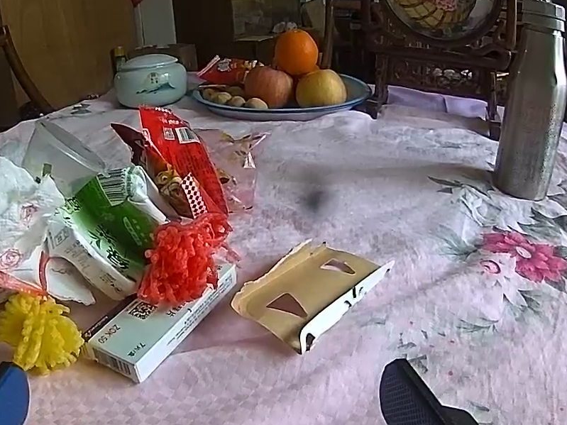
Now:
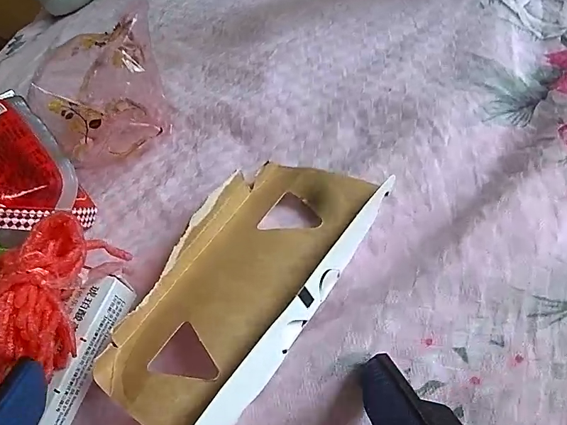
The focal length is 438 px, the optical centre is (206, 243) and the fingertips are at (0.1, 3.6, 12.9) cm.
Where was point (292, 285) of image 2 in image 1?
[342, 291]
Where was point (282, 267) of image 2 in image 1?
[335, 284]
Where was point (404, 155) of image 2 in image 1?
[396, 259]
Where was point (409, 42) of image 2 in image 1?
[405, 211]
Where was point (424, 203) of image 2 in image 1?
[404, 281]
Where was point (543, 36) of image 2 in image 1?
[482, 225]
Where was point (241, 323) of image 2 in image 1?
[316, 300]
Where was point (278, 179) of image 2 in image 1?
[329, 252]
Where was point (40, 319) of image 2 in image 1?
[204, 261]
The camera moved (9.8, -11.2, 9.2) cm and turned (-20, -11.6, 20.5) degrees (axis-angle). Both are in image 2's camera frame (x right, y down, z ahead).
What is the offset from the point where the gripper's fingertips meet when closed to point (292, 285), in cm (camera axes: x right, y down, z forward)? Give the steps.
In image 1: (342, 291)
Lens distortion: small
With the camera's turn undone = (342, 291) rotated by (20, 11.6, -20.5) degrees = (435, 59)
Shift in y = 59 − 285 = -226 px
Pixels from centre = 59 − 243 = -184 px
Depth = (focal length × move down − pixels from centre × move ahead) ÷ shift = (438 × (-11.2) − (-184) × 9.2) ÷ (-226) = (-4905.6 − (-1692.8)) ÷ (-226) = -3212.8 ÷ (-226) = 14.2 cm
Right of the camera = (x − centre x) × depth ÷ focal length = (292 − 206) × 14.2 ÷ 438 = 2.8 cm
Down from the camera = (y − centre y) × depth ÷ focal length = (285 − 243) × 14.2 ÷ 438 = 1.4 cm
From the fingertips = (right, down, depth) − fingertips = (2.8, 1.4, 14.2) − (0.1, 3.6, 12.9) = (2.7, -2.2, 1.3) cm
Between the fingers? no
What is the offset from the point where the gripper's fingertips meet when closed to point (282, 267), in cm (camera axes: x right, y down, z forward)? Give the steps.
In image 1: (335, 284)
Lens distortion: small
With the camera's turn undone = (335, 284) rotated by (20, 11.6, -20.5) degrees = (425, 55)
Shift in y = 55 − 267 = -212 px
Pixels from centre = 55 − 243 = -188 px
Depth = (focal length × move down − pixels from centre × move ahead) ÷ shift = (438 × (-11.2) − (-188) × 9.2) ÷ (-212) = (-4905.6 − (-1729.6)) ÷ (-212) = -3176 ÷ (-212) = 15.0 cm
Right of the camera = (x − centre x) × depth ÷ focal length = (282 − 206) × 15.0 ÷ 438 = 2.6 cm
Down from the camera = (y − centre y) × depth ÷ focal length = (267 − 243) × 15.0 ÷ 438 = 0.8 cm
From the fingertips = (right, down, depth) − fingertips = (2.6, 0.8, 15.0) − (0.1, 3.6, 12.9) = (2.5, -2.8, 2.1) cm
Between the fingers? no
